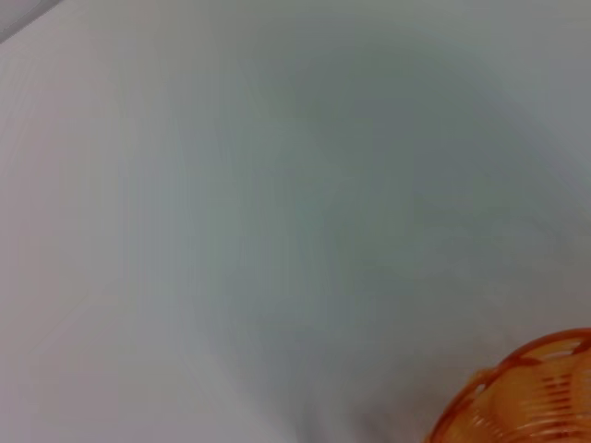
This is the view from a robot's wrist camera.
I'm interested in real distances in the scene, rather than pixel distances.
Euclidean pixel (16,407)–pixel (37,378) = 1 cm
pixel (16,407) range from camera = 20 cm
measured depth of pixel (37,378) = 21 cm
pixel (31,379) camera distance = 21 cm
